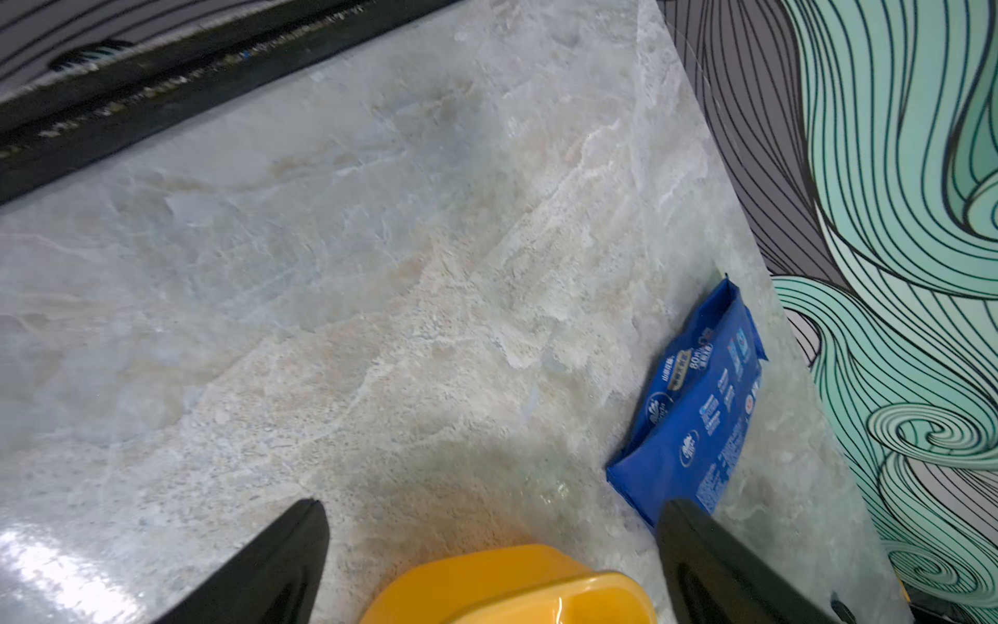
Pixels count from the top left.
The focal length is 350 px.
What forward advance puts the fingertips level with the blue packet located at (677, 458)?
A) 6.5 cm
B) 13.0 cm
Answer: B
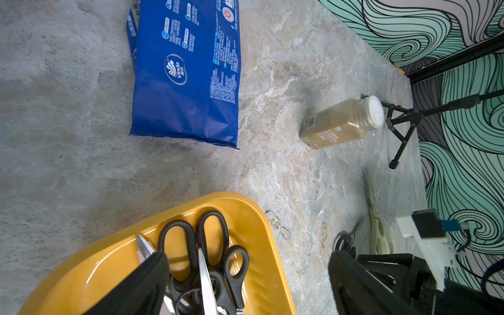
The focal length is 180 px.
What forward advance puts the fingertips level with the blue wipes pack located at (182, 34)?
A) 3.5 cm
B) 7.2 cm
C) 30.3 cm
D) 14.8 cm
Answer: D
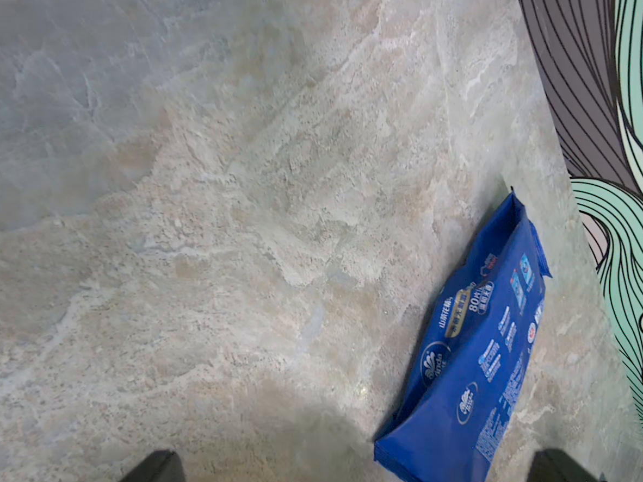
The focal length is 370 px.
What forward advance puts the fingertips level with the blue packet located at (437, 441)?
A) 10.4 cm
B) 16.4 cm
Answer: A
